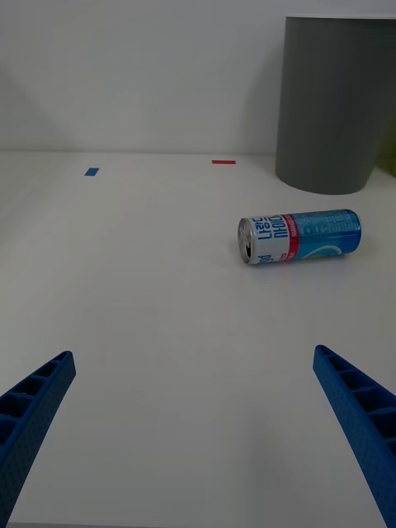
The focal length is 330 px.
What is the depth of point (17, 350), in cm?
27.9
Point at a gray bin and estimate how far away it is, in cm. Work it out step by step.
Location: (338, 99)
Edge pixels: (331, 194), (344, 18)
Apparent span = √((344 − 331)² + (194 − 18)²) = 176 px
True span ≈ 22.9 cm
Depth = focal length × true span ÷ apparent span = 330 × 22.9 ÷ 176 = 42.9 cm
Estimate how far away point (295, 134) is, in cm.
48.8
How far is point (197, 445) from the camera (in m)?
0.219
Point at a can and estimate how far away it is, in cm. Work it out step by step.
Location: (301, 237)
Edge pixels: (238, 242), (361, 232)
Apparent span = √((361 − 238)² + (242 − 232)²) = 123 px
True span ≈ 13.8 cm
Depth = focal length × true span ÷ apparent span = 330 × 13.8 ÷ 123 = 37.0 cm
